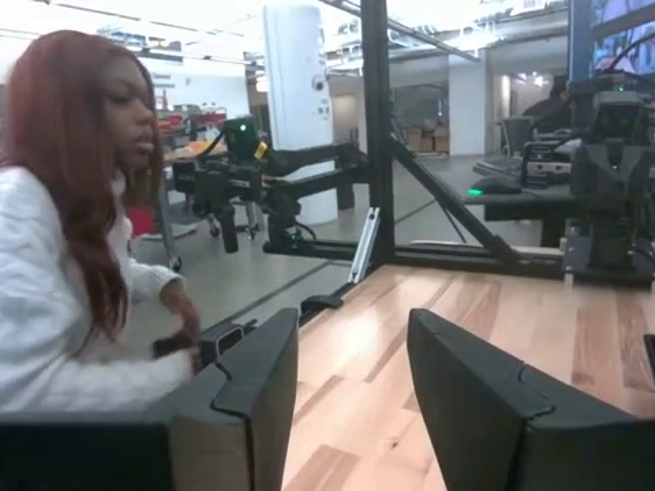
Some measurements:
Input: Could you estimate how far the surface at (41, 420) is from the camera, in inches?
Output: 1.4in from the camera.
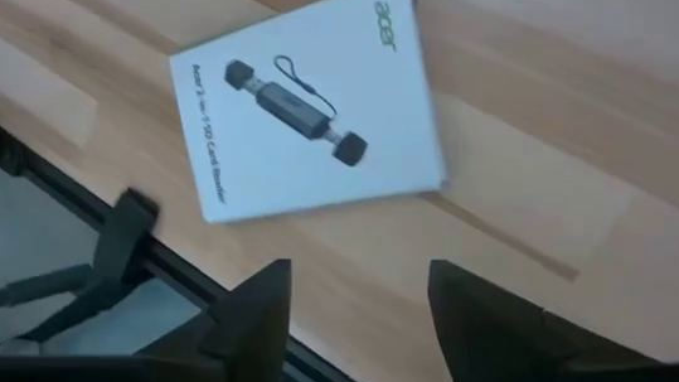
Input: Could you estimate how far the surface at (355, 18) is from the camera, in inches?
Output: 7.0in from the camera.
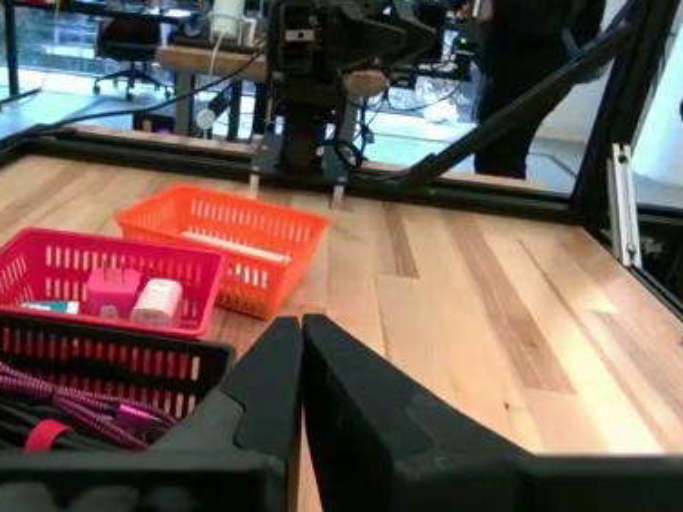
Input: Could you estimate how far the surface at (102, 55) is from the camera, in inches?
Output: 154.0in from the camera.
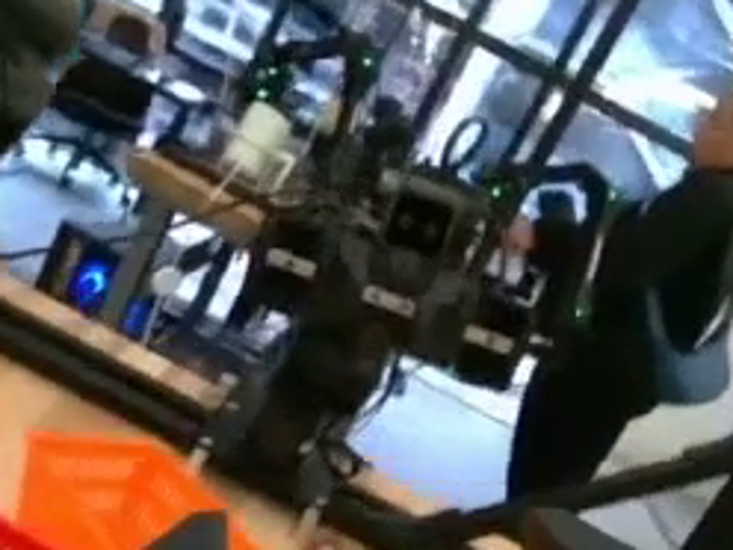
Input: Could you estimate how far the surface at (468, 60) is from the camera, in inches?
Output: 163.1in from the camera.
